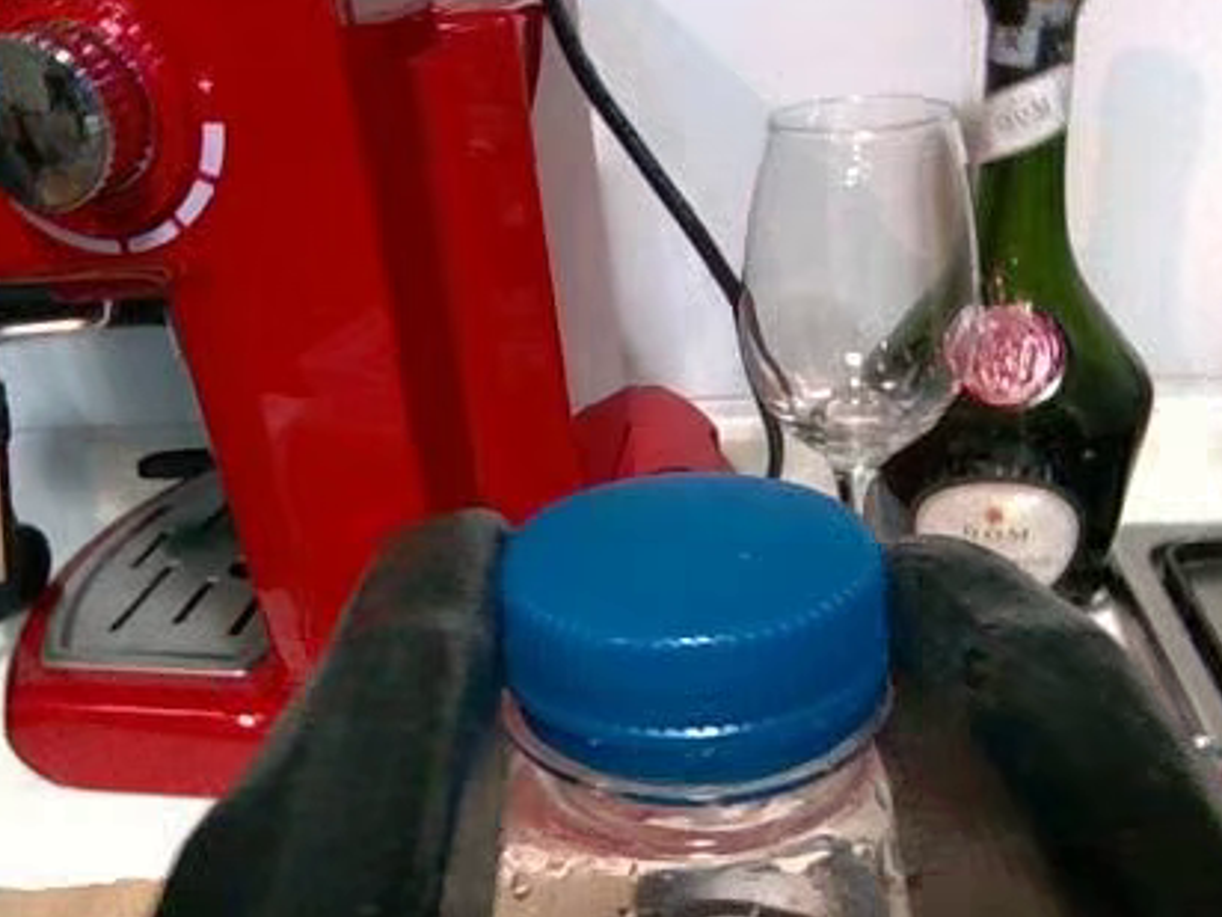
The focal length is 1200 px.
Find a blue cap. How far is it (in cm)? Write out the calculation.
Pixel: (692, 615)
Edge pixels: (506, 640), (886, 627)
Apparent size = √((886 - 506)² + (640 - 627)²) = 380 px
Real size ≈ 2.7 cm
Distance = focal length × real size / apparent size = 1200 × 2.7 / 380 = 8.5 cm
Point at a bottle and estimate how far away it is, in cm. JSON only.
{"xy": [1021, 473], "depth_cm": 41.2}
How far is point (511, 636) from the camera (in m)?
0.086
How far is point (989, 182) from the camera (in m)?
0.406
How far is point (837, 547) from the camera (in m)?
0.091
